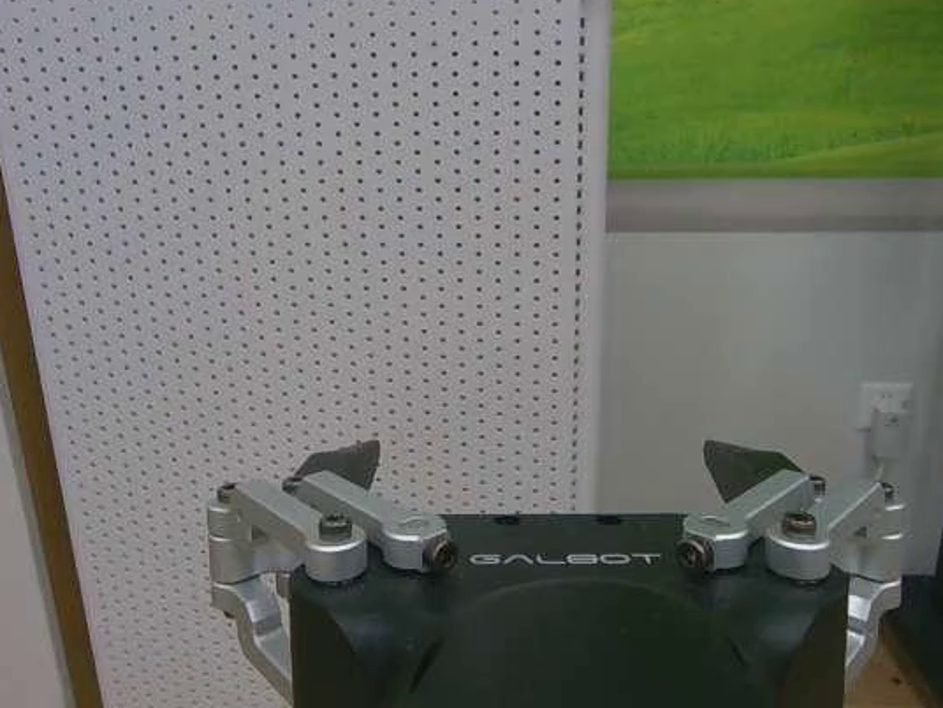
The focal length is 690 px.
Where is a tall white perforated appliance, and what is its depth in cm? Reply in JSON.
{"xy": [299, 117], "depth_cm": 58.4}
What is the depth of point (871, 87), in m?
1.031
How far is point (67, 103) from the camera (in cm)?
59.0
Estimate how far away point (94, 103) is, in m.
0.589
